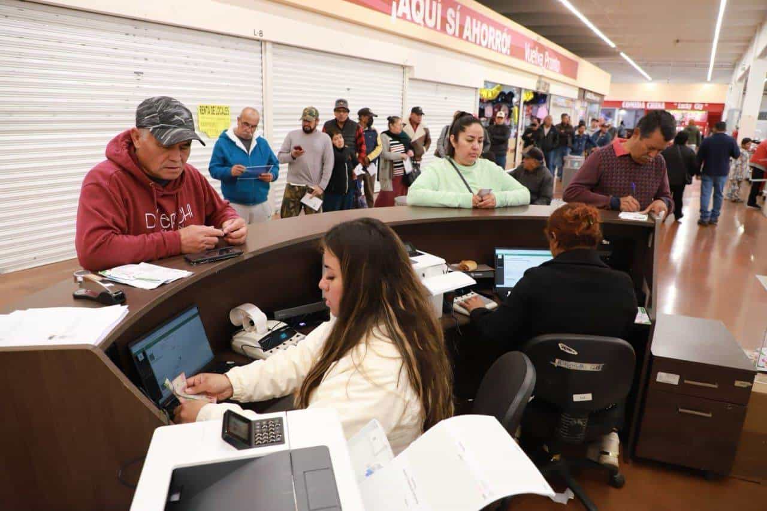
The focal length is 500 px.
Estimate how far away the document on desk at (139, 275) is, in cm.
160.0
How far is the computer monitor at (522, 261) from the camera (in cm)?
301.6
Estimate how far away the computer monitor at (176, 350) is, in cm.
170.4
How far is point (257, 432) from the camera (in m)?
0.883
